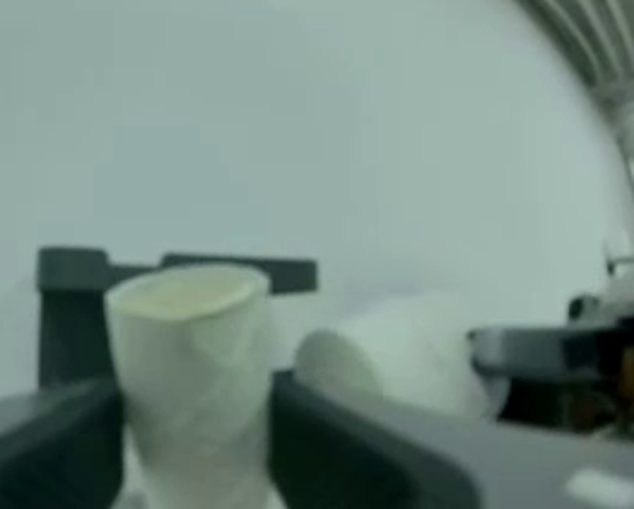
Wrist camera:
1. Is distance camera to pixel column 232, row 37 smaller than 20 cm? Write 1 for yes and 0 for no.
0
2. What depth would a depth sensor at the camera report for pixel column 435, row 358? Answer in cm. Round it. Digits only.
20
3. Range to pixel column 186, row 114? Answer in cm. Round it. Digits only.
30
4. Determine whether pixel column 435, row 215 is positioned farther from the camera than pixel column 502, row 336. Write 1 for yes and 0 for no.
1
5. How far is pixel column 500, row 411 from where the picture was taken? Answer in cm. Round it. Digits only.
24
